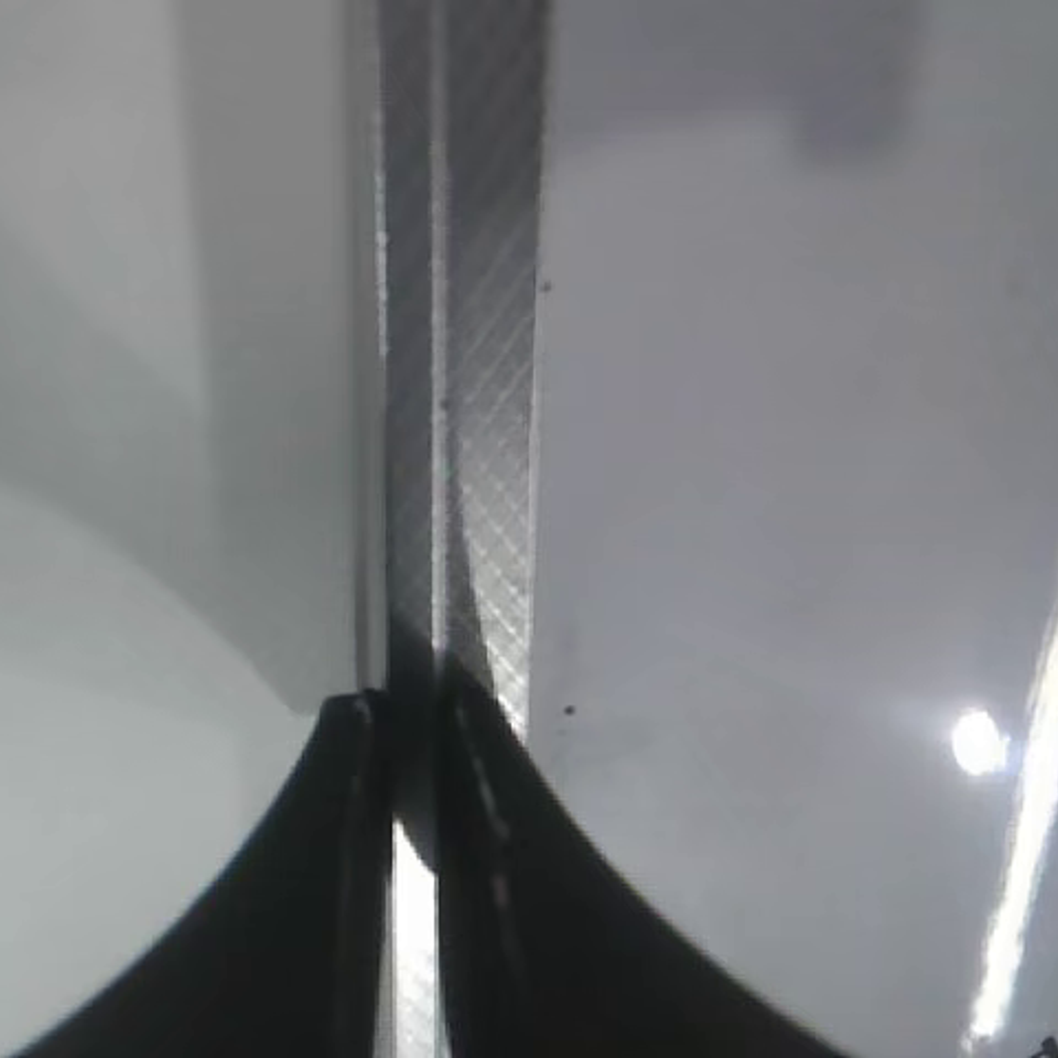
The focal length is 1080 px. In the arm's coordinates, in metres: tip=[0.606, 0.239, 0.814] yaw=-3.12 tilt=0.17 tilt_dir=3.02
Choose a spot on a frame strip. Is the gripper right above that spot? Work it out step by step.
Frame strip: pixel (463, 331)
Going straight down, the gripper lands at: (378, 675)
Offset right in the picture ≈ 0.008 m
Offset up in the picture ≈ 0.049 m
Picture right, in the arm's axes = (cos(yaw), sin(yaw)) = (cos(-3.12), sin(-3.12)) = (-1.000, -0.022)
Picture up, in the arm's axes = (-sin(yaw), cos(yaw)) = (0.022, -1.000)
Move = offset right * picture right + offset up * picture up = 0.008 * (-1.000, -0.022) + 0.049 * (0.022, -1.000) = (-0.007, -0.049) m
New position = tip + move = (0.606, 0.239) + (-0.007, -0.049) = (0.599, 0.190) m
Length of the move = sqrt((-0.007)^2 + (-0.049)^2) = 0.049 m
Lined up (within 0.02 m)? 0.049 >= 0.02, so no
